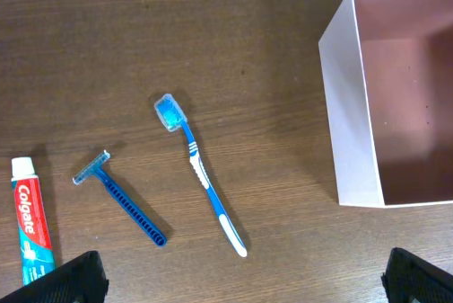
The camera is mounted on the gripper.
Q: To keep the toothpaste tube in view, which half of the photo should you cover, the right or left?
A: right
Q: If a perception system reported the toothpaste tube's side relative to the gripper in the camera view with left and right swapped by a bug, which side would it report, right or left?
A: right
